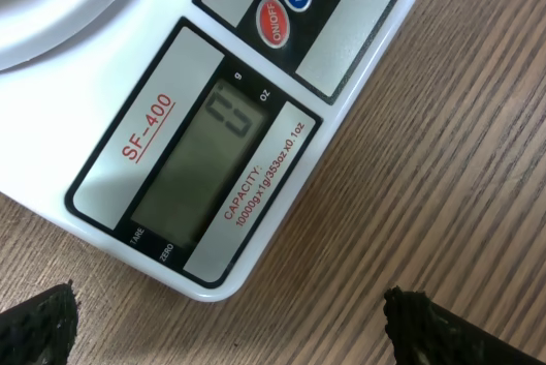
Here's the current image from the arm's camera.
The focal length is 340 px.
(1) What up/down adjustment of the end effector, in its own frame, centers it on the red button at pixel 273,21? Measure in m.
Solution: Up 0.073 m
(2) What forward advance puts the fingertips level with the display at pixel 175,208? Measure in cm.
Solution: Approx. 2.1 cm
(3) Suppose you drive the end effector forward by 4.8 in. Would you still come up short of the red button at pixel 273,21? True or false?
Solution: False
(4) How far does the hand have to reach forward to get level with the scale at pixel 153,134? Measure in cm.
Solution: Approx. 2.8 cm
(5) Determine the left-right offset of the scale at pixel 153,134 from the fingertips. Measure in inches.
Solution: Left 1.0 in
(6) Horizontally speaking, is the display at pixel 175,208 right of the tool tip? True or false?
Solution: False
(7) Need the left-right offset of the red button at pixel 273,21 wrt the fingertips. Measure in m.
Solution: Right 0.011 m
